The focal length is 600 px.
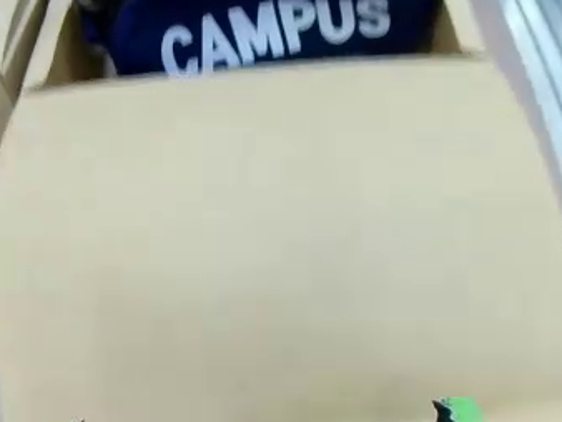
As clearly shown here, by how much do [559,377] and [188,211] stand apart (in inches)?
6.53

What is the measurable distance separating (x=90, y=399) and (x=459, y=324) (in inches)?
5.77

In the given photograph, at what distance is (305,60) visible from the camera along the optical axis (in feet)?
1.28

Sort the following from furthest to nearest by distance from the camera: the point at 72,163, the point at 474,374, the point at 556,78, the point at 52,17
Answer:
1. the point at 556,78
2. the point at 52,17
3. the point at 72,163
4. the point at 474,374

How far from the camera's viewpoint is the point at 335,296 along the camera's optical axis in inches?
9.07

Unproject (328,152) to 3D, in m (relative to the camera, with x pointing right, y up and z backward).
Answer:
(0.021, 0.026, -0.264)

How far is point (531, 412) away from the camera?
0.684 ft

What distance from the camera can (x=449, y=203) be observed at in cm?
24.5

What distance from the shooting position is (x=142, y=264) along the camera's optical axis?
242mm

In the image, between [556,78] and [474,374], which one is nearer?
[474,374]

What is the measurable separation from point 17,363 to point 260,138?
0.14m

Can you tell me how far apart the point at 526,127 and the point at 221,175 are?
0.462 feet

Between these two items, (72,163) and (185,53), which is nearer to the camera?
(72,163)

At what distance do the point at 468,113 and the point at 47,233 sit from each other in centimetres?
19.8

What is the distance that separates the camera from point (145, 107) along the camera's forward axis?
11.10 inches

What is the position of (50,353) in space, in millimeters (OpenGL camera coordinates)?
(-94, -57, -229)

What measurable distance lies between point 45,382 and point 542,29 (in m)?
0.65

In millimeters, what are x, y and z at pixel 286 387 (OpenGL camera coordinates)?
(3, -65, -217)

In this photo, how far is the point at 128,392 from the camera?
221mm

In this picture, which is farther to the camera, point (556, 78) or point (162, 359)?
point (556, 78)

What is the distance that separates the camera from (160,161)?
26.4 cm

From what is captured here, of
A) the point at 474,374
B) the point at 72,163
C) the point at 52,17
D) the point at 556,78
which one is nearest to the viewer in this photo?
the point at 474,374

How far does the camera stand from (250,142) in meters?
0.27
